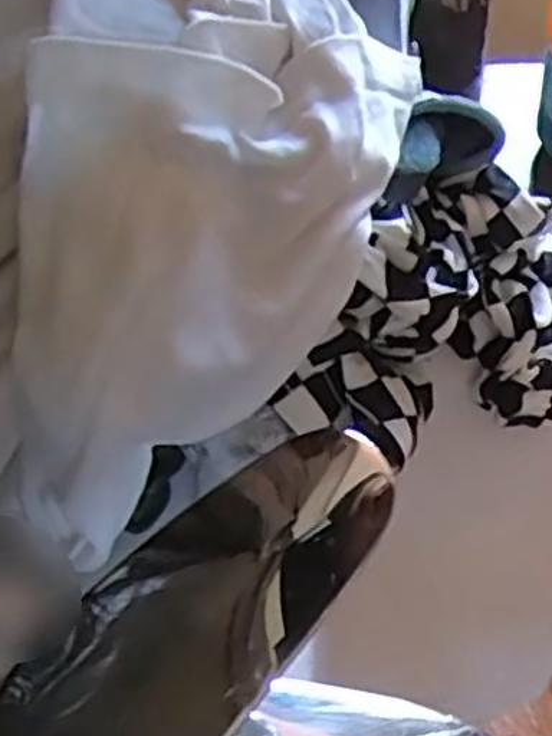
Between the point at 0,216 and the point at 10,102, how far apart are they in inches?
1.52

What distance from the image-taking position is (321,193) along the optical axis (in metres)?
0.31

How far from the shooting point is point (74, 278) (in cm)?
28.2

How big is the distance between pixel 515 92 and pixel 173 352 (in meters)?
0.57

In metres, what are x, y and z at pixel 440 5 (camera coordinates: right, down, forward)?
(0.124, -0.272, 0.698)

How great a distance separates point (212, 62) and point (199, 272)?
0.206 ft

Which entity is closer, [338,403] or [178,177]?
[178,177]

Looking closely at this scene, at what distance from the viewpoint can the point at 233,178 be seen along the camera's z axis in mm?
299

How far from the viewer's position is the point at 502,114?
764mm

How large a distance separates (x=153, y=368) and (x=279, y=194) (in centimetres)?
7.1

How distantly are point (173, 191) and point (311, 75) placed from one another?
6.8cm

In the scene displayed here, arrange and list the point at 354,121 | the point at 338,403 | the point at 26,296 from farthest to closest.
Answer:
1. the point at 338,403
2. the point at 354,121
3. the point at 26,296

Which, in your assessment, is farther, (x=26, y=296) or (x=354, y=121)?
(x=354, y=121)

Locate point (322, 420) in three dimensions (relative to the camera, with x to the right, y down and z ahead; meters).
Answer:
(0.019, 0.021, 0.379)

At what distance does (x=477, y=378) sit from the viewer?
0.43 metres

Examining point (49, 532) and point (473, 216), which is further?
point (473, 216)

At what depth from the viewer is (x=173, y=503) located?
37.5 cm

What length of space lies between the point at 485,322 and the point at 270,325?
148 mm

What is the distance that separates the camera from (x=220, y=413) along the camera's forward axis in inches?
12.34

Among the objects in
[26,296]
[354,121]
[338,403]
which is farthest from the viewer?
[338,403]

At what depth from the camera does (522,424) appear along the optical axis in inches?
16.90

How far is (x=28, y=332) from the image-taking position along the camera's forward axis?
0.922ft

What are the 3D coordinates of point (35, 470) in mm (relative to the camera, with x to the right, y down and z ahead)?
(-78, 34, 308)
